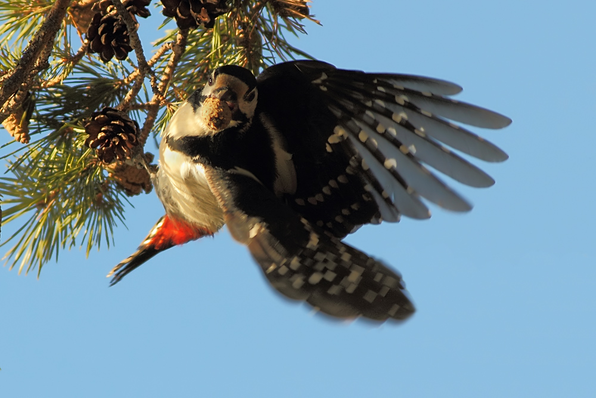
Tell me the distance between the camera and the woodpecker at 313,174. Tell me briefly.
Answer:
Around 543 mm.
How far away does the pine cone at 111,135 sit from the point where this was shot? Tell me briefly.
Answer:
It's roughly 513 mm from the lens.
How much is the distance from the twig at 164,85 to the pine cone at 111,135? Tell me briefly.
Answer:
roughly 42 mm
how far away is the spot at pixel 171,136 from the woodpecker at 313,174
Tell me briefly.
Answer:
Close to 85 mm.
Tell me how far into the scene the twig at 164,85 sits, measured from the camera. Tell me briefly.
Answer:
That's 530 mm.
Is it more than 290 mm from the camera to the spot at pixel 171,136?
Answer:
yep
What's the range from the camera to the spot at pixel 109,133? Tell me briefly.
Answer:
I'd say 513 mm.
